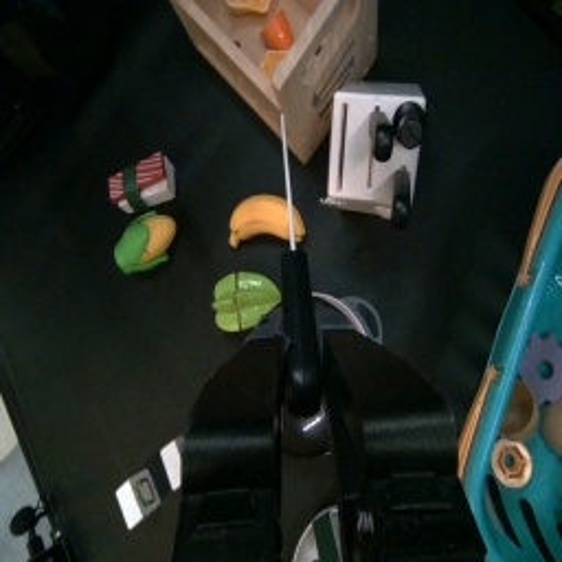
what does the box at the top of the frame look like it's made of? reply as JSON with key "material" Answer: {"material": "wood"}
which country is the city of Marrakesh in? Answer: Morocco
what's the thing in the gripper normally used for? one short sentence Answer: It's a knife, normally used for cutting food.
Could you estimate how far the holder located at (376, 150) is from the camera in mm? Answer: Around 221 millimetres.
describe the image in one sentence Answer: A black gripper holds a knife with a black handle over a dark surface scattered with toy food, with a wooden box, a white knife block and a teal basket around it.
